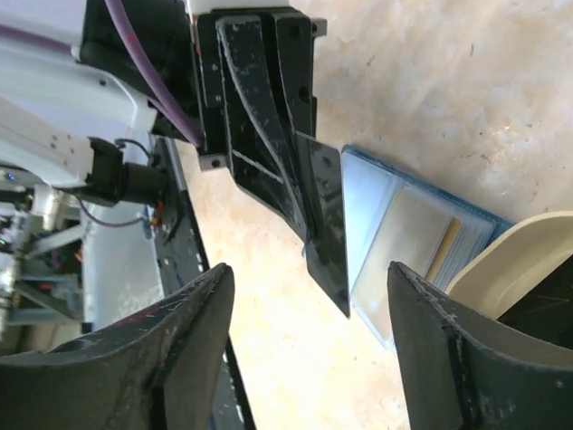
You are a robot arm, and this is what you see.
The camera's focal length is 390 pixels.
depth of point 75,190 relative to point 531,277, how much more
Tell me briefly.

Point 75,190 is 369 millimeters farther back.

between point 306,387 and point 195,276 which is further from camera
Tell me briefly.

Point 195,276 is deeper.

is point 196,378 closer than 60 millimeters to the camera
Reply YES or NO.

NO

What's the depth of point 333,287 in this frame? Tell me briefly.

Approximately 195 millimeters.

Estimate the camera's range to point 530,143. Tell me briefly.

Close to 202 millimeters.

